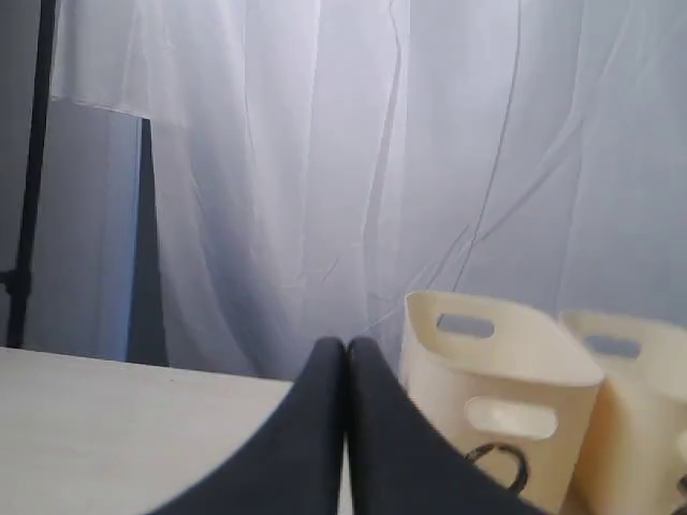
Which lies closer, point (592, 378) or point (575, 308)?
point (592, 378)

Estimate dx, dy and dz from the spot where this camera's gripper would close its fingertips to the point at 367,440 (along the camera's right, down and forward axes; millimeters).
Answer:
(2, -1, -41)

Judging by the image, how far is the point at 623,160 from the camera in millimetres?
795

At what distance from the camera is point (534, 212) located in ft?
2.687

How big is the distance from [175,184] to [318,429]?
88.8 centimetres

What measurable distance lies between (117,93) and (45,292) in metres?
0.459

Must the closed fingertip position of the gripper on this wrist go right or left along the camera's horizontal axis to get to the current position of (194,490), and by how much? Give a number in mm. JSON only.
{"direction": "left", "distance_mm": 19}

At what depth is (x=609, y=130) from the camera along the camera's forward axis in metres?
0.787

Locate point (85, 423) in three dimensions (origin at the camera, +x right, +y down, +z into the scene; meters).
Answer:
(-0.266, 0.196, 0.552)

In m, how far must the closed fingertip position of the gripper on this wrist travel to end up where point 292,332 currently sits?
0.782

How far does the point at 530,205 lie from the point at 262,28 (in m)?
0.485

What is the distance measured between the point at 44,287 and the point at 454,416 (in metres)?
0.911

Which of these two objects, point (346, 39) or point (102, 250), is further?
point (102, 250)

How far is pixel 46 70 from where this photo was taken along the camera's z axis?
77.6 centimetres

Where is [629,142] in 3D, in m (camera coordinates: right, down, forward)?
(0.425, -0.135, 0.789)

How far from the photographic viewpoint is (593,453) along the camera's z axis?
0.529 meters

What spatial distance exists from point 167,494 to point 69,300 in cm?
71.7

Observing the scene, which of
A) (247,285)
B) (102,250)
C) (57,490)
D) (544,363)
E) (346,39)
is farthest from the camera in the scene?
(102,250)

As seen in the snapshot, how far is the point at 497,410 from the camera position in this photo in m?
0.470

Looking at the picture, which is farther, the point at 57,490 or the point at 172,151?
the point at 172,151

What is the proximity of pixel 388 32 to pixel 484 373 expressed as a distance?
52.5 centimetres

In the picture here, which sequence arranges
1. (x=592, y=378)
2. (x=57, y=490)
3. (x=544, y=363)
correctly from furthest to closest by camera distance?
(x=544, y=363) → (x=592, y=378) → (x=57, y=490)

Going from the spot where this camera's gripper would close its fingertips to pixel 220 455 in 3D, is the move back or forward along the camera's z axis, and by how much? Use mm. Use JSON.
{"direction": "forward", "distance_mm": 411}

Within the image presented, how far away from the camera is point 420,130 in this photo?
0.802 m

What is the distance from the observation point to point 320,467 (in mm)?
69

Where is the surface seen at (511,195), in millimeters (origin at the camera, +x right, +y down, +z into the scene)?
(260, -58, 815)

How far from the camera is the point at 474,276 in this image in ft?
2.767
